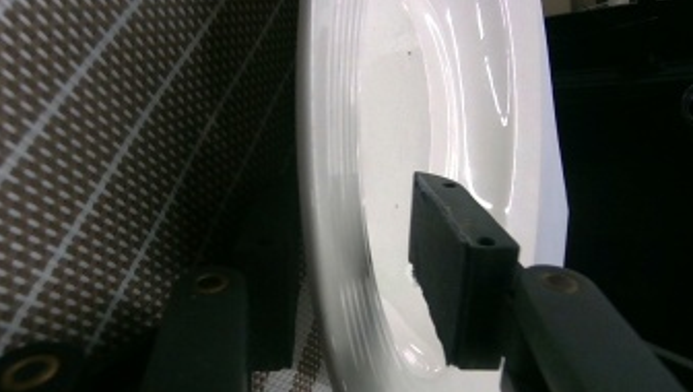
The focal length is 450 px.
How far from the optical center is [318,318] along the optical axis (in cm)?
6.6

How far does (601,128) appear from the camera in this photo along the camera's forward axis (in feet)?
4.909

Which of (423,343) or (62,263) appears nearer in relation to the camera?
(62,263)

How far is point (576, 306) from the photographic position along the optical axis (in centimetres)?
6.5

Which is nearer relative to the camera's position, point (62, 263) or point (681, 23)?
point (62, 263)

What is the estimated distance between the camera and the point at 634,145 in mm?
1455

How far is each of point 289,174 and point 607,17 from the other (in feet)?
5.548

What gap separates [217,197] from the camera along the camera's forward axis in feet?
0.309

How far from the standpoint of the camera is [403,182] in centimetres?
16.3

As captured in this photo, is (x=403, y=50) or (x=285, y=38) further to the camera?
(x=403, y=50)

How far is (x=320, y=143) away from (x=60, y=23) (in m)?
0.043

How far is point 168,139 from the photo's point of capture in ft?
0.268

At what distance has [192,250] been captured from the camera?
90 millimetres

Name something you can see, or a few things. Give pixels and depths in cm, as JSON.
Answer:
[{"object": "striped mat", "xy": [38, 139], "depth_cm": 6.2}]

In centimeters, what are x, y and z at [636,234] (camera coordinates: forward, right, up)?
(144.5, 89.9, -11.8)

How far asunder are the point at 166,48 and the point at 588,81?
1.662 m

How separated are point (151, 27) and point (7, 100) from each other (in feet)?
0.091

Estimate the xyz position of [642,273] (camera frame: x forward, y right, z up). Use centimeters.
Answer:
(142.9, 90.4, -23.6)
